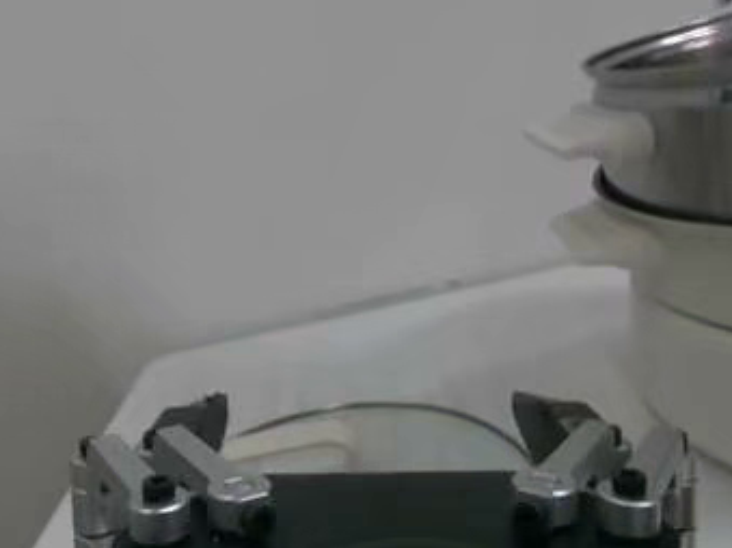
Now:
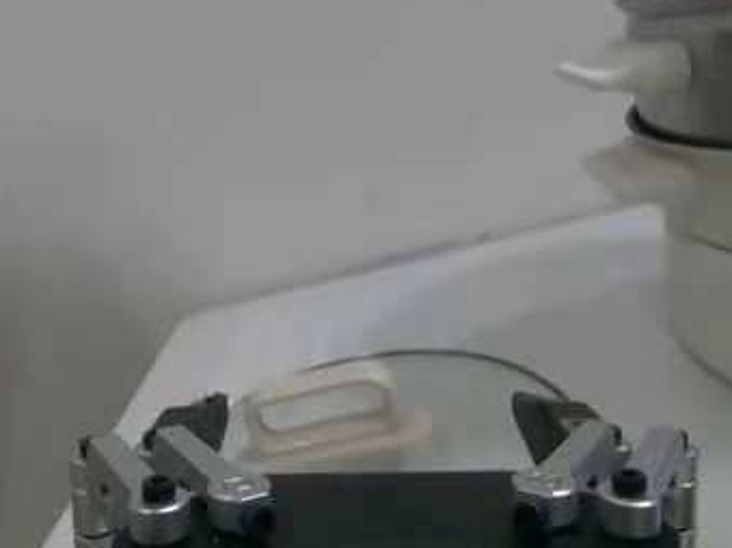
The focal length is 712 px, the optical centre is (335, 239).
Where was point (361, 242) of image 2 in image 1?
[333, 287]
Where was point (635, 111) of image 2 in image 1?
[602, 173]
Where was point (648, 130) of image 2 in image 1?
[615, 195]
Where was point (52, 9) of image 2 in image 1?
[26, 48]
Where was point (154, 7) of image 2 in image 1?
[129, 49]
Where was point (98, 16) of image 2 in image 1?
[72, 56]
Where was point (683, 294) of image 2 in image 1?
[648, 356]
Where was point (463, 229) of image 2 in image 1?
[434, 275]
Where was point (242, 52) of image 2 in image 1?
[217, 96]
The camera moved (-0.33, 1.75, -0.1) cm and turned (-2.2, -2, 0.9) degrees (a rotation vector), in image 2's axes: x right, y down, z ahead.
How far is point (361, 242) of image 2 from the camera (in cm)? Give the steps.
Match in image 1: (333, 287)
Lens distortion: small
Without the rotation = (333, 287) rotated by (2.2, 2, -0.9) degrees = (358, 259)
Shift in y = 259 - 242 = 17 px
Pixels from centre = 259 - 239 = 20 px
Depth = (focal length * move down - pixels from centre * move ahead) / shift = (712 * 1.75 - 20 * (-0.1)) / 17 = (1246 - (-2)) / 17 = 1248 / 17 = 73.4 cm
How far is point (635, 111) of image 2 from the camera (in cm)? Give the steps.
Match in image 1: (602, 173)
Lens distortion: small
Without the rotation = (602, 173) rotated by (2.2, 2, -0.9) degrees = (631, 140)
Shift in y = 140 - 111 = 29 px
Pixels from centre = 140 - 239 = -99 px
Depth = (focal length * move down - pixels from centre * move ahead) / shift = (712 * 1.75 - (-99) * (-0.1)) / 29 = (1246 - 9.9) / 29 = 1236.1 / 29 = 42.6 cm
